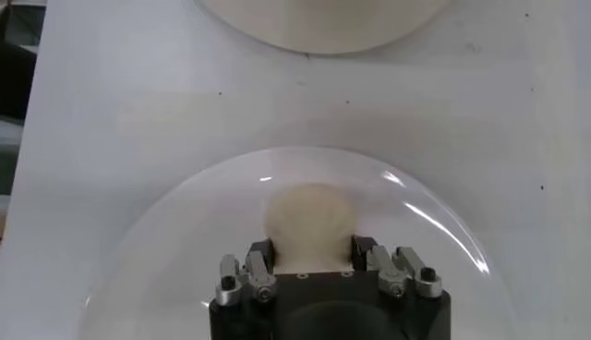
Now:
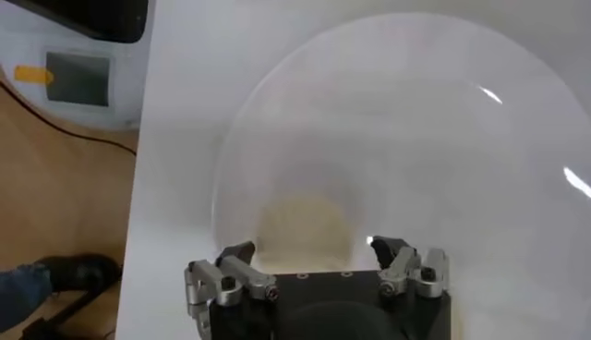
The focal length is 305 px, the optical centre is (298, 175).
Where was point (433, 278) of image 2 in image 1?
on the gripper
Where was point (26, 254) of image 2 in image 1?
out of view
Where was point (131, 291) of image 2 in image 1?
out of view
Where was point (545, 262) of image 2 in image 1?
out of view
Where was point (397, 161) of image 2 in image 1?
hidden
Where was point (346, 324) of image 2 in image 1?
on the gripper
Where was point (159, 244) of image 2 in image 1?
out of view
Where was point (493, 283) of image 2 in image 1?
out of view
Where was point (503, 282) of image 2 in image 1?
out of view
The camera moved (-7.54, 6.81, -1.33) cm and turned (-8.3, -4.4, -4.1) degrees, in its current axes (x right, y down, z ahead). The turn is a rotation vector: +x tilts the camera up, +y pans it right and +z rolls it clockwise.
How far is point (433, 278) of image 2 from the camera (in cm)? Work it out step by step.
Same point in image 1: it moves with the camera, so can't triangulate
Depth ≈ 14.9 cm
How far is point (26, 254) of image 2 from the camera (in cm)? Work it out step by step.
Same point in image 1: out of view, so can't triangulate
Depth ≈ 92.8 cm
